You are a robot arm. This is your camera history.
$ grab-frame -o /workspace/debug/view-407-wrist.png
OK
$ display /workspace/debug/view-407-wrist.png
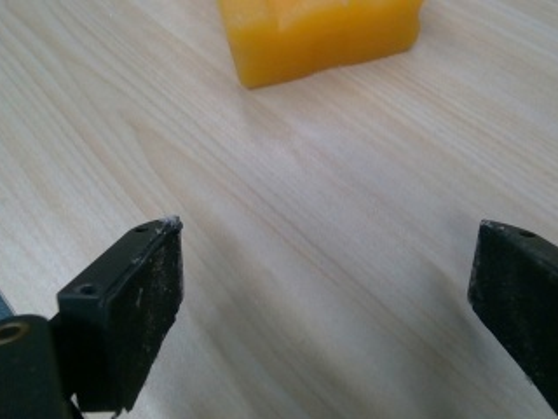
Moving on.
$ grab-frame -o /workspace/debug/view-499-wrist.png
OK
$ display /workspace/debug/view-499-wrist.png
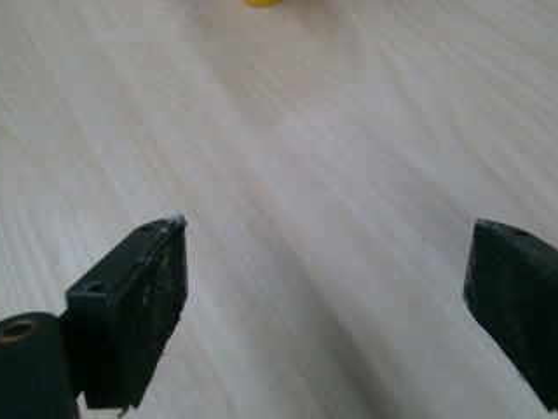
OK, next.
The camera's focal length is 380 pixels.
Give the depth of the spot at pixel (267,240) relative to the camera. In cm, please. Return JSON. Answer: {"value_cm": 16.2}
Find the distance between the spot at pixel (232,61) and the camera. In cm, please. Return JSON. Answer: {"value_cm": 19.9}
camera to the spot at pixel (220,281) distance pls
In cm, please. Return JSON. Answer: {"value_cm": 15.7}
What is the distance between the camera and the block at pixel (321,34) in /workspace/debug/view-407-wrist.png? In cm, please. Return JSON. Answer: {"value_cm": 12.7}
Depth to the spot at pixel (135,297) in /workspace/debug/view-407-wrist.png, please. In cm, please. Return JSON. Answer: {"value_cm": 7.1}
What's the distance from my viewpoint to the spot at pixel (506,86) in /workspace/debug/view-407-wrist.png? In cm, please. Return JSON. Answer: {"value_cm": 13.5}
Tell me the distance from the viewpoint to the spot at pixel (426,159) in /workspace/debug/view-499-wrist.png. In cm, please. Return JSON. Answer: {"value_cm": 16.8}
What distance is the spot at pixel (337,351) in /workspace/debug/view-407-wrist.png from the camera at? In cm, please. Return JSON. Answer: {"value_cm": 10.6}
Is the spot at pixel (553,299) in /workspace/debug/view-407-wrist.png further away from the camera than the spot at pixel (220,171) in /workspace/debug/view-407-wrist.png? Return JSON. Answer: {"value": false}
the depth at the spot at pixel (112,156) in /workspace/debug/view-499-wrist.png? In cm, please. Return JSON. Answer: {"value_cm": 18.4}
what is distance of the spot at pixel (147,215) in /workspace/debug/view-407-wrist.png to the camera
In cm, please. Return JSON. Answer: {"value_cm": 12.9}
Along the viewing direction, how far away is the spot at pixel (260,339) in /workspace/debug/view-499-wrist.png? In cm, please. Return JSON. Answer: {"value_cm": 14.8}
